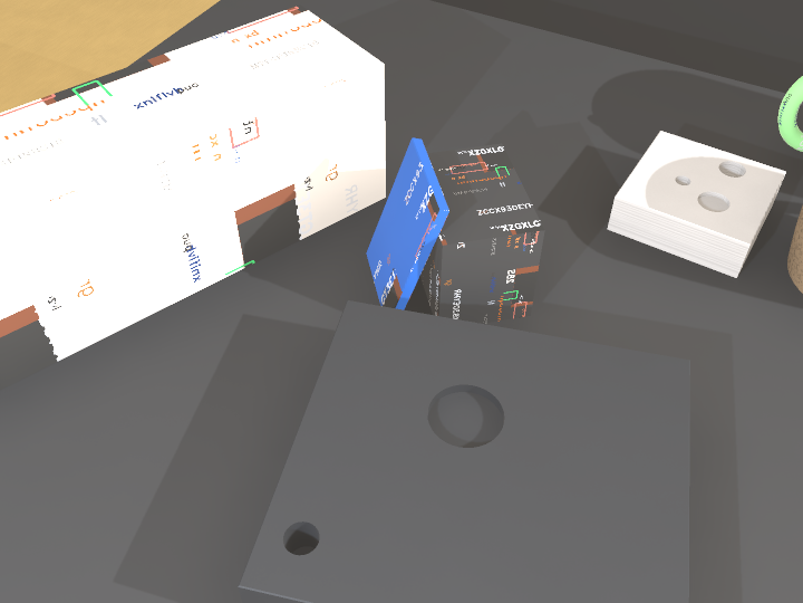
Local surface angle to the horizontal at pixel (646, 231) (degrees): 90
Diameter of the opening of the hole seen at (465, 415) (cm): 3.2
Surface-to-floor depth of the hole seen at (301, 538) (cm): 2.0
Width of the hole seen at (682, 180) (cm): 0.9
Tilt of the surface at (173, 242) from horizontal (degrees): 90
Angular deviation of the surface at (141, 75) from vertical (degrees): 90
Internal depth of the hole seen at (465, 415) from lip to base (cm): 0.5
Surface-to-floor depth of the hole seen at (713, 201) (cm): 0.3
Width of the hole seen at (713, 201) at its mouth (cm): 1.7
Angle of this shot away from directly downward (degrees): 43
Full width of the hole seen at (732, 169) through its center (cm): 1.5
